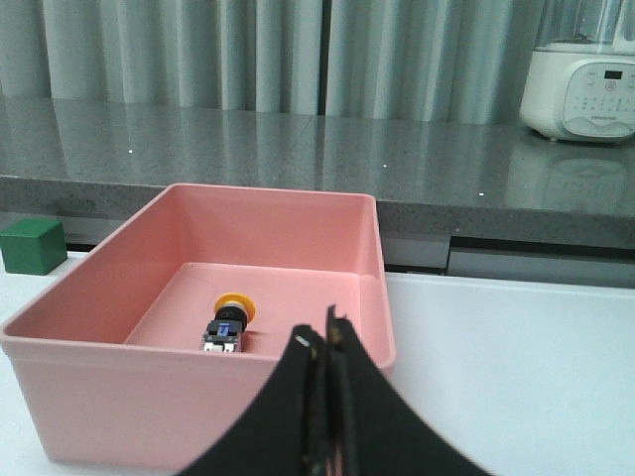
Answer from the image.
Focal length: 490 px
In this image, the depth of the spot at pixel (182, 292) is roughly 53.7 cm.
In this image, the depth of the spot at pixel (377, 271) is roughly 39.1 cm.
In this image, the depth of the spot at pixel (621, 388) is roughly 42.3 cm.
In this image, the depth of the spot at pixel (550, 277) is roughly 60.3 cm.
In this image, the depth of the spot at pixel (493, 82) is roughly 114.4 cm.
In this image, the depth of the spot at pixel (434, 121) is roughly 111.1 cm.
